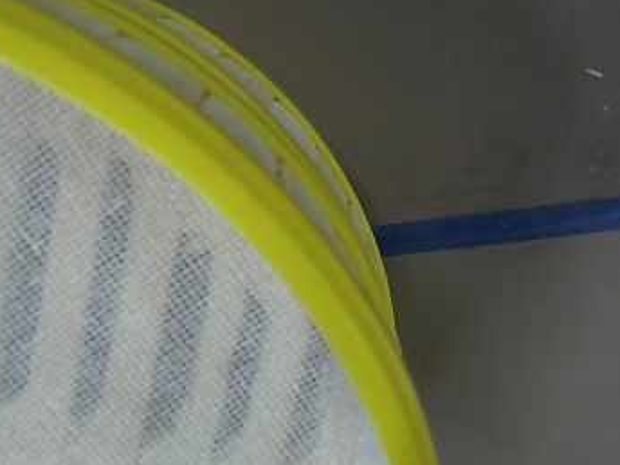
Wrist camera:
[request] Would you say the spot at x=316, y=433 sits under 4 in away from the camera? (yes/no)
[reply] no
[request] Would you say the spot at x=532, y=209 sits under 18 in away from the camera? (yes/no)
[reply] yes
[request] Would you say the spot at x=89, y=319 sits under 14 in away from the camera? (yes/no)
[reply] yes
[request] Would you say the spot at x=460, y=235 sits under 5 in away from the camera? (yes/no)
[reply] no
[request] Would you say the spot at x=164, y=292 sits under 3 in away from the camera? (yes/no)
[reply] no
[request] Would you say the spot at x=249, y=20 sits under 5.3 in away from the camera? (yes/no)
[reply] no
